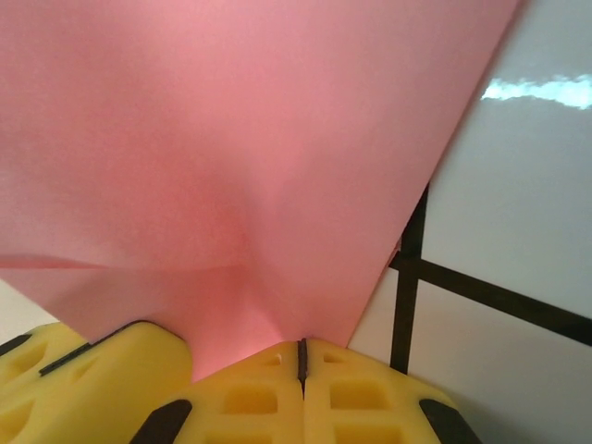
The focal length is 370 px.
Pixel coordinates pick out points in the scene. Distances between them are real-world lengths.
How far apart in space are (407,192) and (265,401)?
0.155 feet

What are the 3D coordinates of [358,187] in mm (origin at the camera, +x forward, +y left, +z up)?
(62, -11, 7)

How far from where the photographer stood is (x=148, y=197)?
79 millimetres

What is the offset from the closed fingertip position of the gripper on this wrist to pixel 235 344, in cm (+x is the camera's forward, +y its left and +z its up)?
(0.8, 1.9, 0.1)

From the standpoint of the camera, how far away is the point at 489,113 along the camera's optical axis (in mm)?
47

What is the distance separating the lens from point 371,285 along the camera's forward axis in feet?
0.231

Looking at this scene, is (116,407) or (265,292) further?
(265,292)

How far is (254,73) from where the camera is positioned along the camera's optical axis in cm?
6.3

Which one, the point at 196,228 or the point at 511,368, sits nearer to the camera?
the point at 511,368

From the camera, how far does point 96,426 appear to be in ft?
0.211

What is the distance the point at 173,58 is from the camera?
0.066 meters

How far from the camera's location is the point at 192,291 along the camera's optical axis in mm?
91

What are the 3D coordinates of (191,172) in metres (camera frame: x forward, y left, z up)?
(0.078, 0.022, 0.011)

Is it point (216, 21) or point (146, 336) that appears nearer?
point (216, 21)

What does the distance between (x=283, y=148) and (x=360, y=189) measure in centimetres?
1.7

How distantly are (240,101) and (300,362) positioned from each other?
5.4 centimetres

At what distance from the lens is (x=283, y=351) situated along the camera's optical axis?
8.2 cm

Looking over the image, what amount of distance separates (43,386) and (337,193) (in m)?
0.071

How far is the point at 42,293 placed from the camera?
0.082 metres

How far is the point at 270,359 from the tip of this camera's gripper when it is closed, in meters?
0.017

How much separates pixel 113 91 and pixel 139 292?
0.045 meters

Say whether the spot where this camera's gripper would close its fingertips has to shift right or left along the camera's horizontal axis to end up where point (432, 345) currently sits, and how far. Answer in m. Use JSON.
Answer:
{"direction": "right", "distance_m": 0.023}

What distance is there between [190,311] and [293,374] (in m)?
0.035

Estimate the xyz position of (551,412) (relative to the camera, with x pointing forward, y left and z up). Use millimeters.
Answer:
(54, -38, -28)
